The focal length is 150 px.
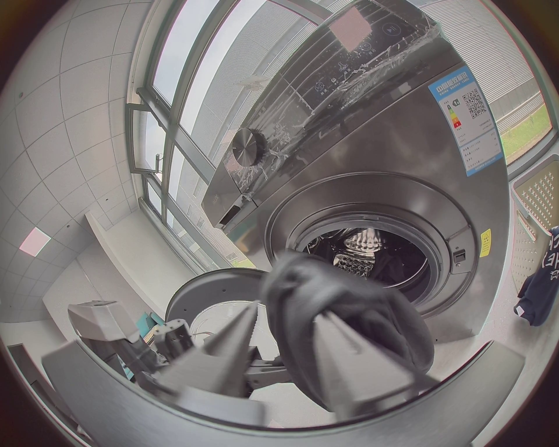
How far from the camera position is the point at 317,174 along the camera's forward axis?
0.200 meters

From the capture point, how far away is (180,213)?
95.13 inches

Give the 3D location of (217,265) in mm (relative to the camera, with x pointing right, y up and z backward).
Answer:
(-1226, -821, -2763)

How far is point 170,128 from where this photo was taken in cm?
123.8

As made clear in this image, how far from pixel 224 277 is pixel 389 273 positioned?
0.456 m

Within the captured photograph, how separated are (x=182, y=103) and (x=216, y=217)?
1582mm

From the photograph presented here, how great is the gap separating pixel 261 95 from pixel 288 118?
0.185 ft

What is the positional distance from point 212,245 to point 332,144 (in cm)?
282.3

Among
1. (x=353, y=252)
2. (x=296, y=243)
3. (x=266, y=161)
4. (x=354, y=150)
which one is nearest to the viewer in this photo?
(x=354, y=150)

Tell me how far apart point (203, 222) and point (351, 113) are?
98.67 inches

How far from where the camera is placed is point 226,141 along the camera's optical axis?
118.5 cm

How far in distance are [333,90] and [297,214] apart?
194 mm

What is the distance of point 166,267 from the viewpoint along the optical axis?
2.944m

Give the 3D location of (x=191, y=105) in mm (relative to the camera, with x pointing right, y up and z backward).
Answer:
(-859, 1141, -1096)

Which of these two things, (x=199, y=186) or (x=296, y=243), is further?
(x=199, y=186)

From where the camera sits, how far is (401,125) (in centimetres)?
11.4

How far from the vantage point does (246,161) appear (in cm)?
22.0

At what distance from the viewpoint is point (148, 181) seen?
2226 millimetres

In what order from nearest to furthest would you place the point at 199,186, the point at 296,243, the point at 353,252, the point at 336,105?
1. the point at 336,105
2. the point at 296,243
3. the point at 353,252
4. the point at 199,186

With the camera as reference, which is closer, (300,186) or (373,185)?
(373,185)

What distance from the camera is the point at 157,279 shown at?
268.2 centimetres

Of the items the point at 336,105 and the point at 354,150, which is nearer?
the point at 336,105

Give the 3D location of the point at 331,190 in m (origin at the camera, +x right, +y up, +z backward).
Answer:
(0.074, 0.047, -0.208)
